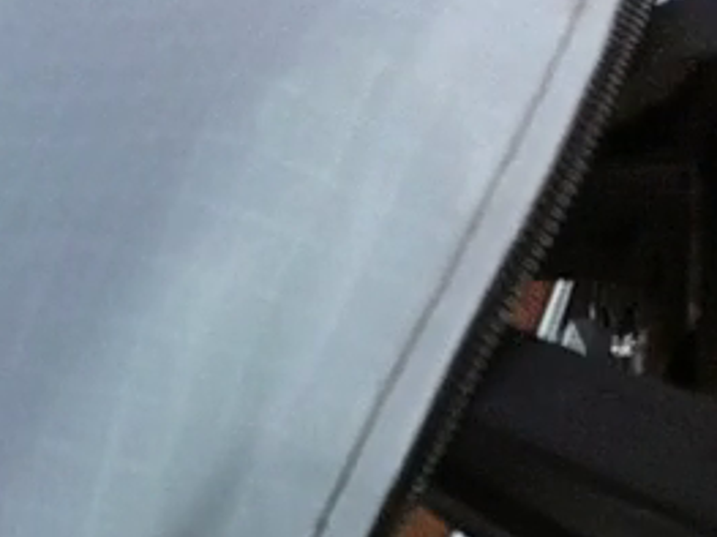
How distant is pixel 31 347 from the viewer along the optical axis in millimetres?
74

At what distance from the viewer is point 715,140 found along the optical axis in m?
0.09

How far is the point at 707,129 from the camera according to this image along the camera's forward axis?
0.10 metres

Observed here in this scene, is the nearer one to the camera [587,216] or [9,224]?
[9,224]

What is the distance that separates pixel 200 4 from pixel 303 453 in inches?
1.65

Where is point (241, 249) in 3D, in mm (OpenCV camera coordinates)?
(-9, -2, 72)

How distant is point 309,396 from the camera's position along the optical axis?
0.07 m

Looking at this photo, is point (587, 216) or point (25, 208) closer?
point (25, 208)

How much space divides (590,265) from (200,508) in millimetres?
77

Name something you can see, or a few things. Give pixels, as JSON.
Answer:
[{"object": "soft white mesh pouch", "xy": [151, 249]}]

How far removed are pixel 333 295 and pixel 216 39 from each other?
2.6 cm

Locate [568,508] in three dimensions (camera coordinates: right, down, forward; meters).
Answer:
(0.020, 0.021, 0.081)

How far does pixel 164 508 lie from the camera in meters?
0.07

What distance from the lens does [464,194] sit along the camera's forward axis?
7.4cm

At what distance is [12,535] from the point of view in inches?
2.74

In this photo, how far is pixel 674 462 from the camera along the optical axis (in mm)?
71

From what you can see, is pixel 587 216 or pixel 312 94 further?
pixel 587 216
